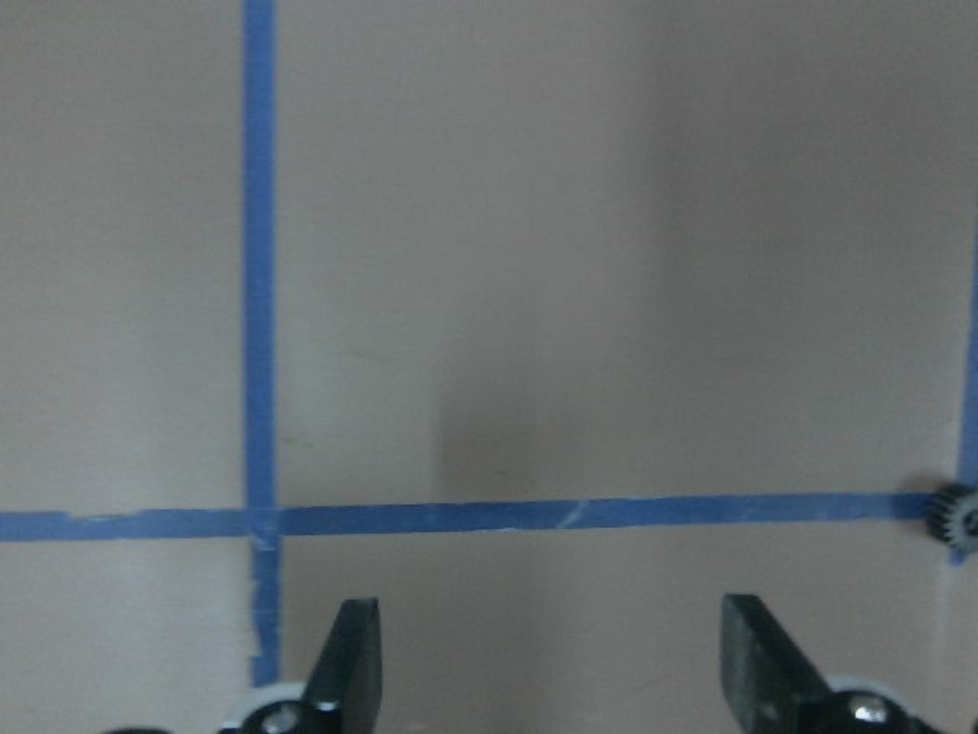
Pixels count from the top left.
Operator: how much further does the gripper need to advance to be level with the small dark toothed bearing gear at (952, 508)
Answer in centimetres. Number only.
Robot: 9.0
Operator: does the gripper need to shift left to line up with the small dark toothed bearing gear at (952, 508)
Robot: no
